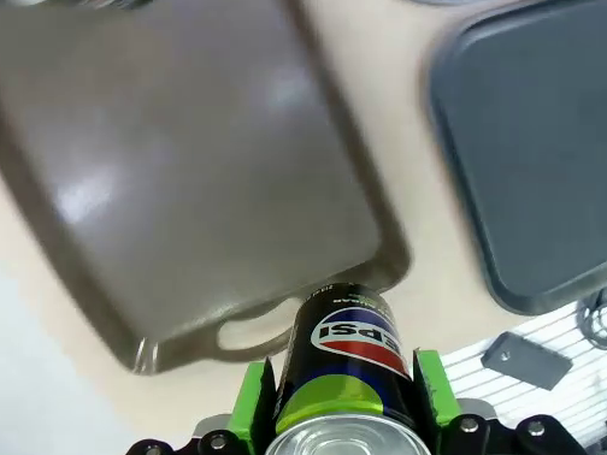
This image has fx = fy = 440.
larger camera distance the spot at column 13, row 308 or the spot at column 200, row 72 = spot at column 13, row 308
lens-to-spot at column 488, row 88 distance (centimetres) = 29.0
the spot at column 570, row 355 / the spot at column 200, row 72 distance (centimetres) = 63.3
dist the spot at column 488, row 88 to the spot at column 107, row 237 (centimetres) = 33.0
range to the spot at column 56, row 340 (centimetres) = 41.3
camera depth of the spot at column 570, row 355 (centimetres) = 56.6
